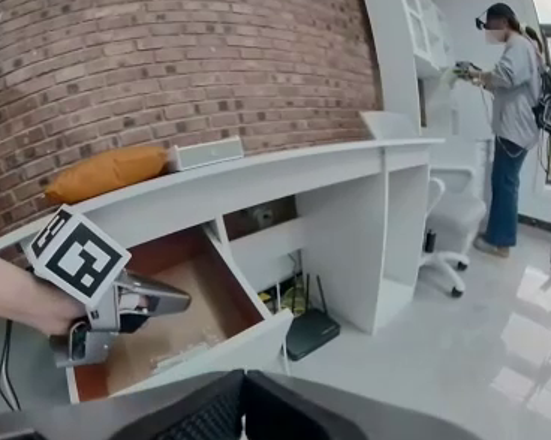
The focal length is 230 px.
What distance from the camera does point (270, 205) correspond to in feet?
3.444

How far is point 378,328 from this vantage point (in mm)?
885

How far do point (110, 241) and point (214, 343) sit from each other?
271mm

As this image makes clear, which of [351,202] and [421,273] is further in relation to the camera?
[421,273]

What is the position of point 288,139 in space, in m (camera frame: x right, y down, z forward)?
(0.066, -0.397, 1.112)

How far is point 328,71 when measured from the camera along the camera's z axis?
1.194 metres

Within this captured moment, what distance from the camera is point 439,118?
173.8cm

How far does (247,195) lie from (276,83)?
857mm

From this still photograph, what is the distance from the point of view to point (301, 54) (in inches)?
42.26

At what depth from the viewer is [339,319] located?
3.163 feet

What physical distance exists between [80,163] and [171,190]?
468 millimetres

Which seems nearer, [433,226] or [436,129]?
[433,226]

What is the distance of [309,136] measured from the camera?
1188mm

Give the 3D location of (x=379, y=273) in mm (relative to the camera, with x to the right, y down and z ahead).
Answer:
(374, 180, 758)

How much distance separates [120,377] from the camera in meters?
0.263

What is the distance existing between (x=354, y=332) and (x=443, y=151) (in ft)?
3.799

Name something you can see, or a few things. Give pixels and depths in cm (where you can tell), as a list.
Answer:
- drawer [208,283]: 44.8 cm
- brick wall [157,41]
- orange cushion [108,172]: 56.2 cm
- router [313,331]: 86.6 cm

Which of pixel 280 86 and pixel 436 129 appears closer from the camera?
pixel 280 86
